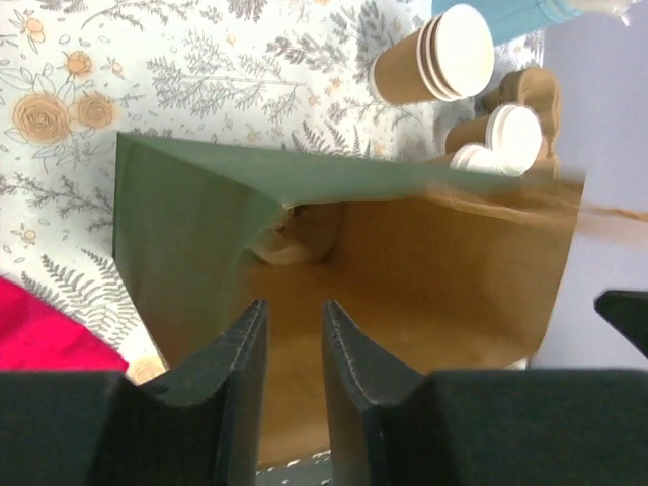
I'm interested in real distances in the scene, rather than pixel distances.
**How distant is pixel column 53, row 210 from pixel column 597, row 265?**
31.5 inches

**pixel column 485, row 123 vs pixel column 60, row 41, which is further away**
Pixel column 485, row 123

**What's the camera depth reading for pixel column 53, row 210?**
13.5 inches

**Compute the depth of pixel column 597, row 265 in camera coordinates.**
29.7 inches

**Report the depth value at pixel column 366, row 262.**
14.8 inches

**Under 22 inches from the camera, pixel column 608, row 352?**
No

